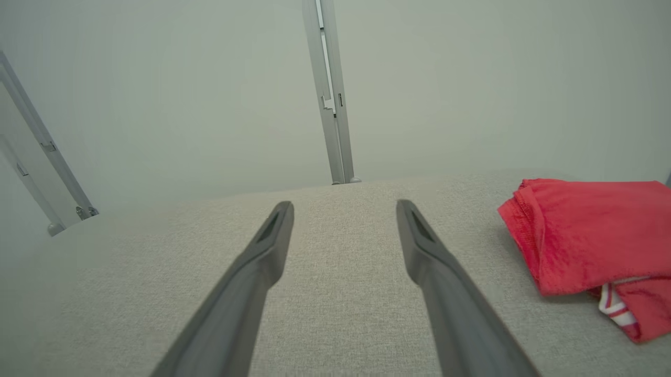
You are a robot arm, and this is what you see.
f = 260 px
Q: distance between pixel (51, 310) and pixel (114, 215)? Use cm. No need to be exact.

27

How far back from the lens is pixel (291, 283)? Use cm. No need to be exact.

29

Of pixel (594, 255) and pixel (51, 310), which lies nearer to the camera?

pixel (594, 255)

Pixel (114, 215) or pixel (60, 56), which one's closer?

pixel (114, 215)

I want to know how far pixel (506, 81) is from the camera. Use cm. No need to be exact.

55

